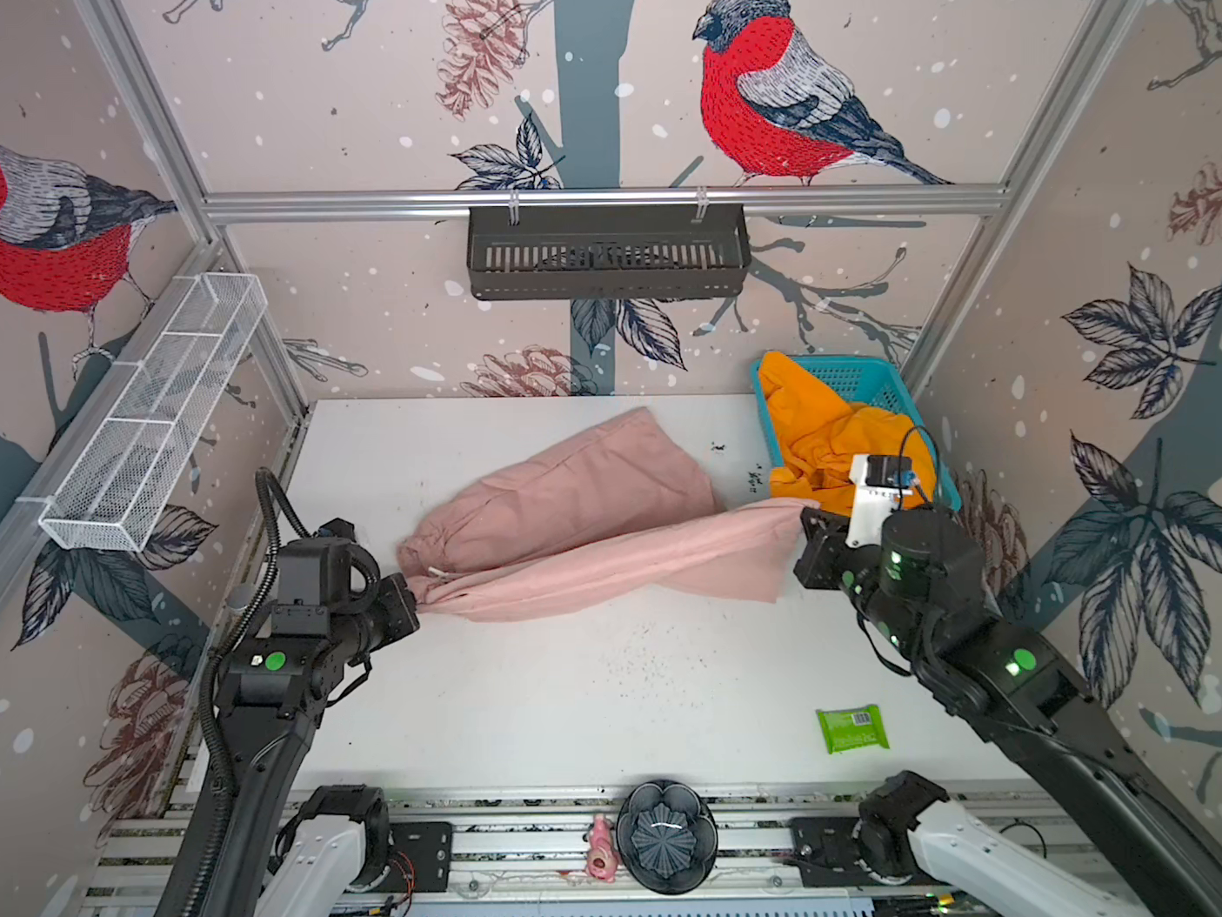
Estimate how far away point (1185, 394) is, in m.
0.672
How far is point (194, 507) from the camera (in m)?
0.956
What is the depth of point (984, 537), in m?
1.022
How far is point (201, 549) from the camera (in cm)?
96.6
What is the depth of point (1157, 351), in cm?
70.5
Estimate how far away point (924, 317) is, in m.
1.122
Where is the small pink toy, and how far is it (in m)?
(604, 856), 0.713 m
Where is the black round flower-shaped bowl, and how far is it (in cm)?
(666, 836), 75.0 cm
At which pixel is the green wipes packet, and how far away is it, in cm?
(862, 726), 83.3 cm
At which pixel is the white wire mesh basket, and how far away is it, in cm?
(155, 403), 80.2 cm
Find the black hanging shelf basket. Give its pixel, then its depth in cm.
(698, 249), 95.6 cm
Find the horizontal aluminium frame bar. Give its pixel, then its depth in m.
(499, 205), 0.914 m
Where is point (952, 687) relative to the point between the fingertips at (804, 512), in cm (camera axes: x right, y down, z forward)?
2.3, 11.1, -23.3
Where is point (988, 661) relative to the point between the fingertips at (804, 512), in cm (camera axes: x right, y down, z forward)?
4.5, 8.9, -24.1
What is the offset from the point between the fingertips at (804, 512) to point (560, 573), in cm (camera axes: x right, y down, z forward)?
-27.5, 7.3, 2.5
